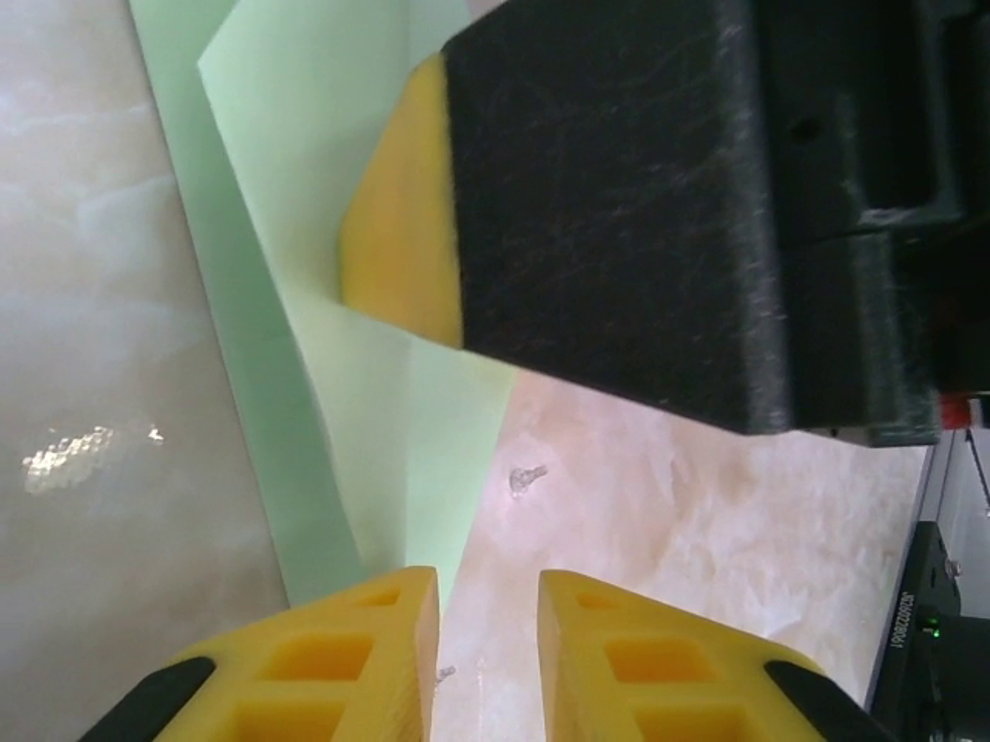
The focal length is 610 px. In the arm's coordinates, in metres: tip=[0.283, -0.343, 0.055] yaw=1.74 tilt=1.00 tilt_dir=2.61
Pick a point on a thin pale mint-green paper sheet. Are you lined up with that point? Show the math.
Thin pale mint-green paper sheet: at (303, 76)
Where the gripper would land if it went straight down: (349, 581)
Error right in the image: about -0.022 m
Error up in the image: about 0.102 m
Image right, in the arm's axes = (cos(yaw), sin(yaw)) = (cos(1.74), sin(1.74)) = (-0.168, 0.986)
Image up, in the arm's axes = (-sin(yaw), cos(yaw)) = (-0.986, -0.168)
Move = error right * image right + error up * image up = -0.022 * (-0.168, 0.986) + 0.102 * (-0.986, -0.168) = (-0.097, -0.039) m
Goal = tip + move = (0.283, -0.343) + (-0.097, -0.039) = (0.186, -0.382) m
Distance to move = sqrt((-0.097)^2 + (-0.039)^2) = 0.105 m
Lined up (within 0.02 m)? 0.105 >= 0.02, so no
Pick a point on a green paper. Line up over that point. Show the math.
Green paper: at (269, 382)
Where the gripper would land if it went straight down: (349, 581)
Error right in the image: about -0.020 m
Error up in the image: about 0.037 m
Image right, in the arm's axes = (cos(yaw), sin(yaw)) = (cos(1.74), sin(1.74)) = (-0.168, 0.986)
Image up, in the arm's axes = (-sin(yaw), cos(yaw)) = (-0.986, -0.168)
Move = error right * image right + error up * image up = -0.020 * (-0.168, 0.986) + 0.037 * (-0.986, -0.168) = (-0.033, -0.026) m
Goal = tip + move = (0.283, -0.343) + (-0.033, -0.026) = (0.250, -0.369) m
Distance to move = sqrt((-0.033)^2 + (-0.026)^2) = 0.042 m
Lined up before moving (within 0.02 m)? 0.042 >= 0.02, so no
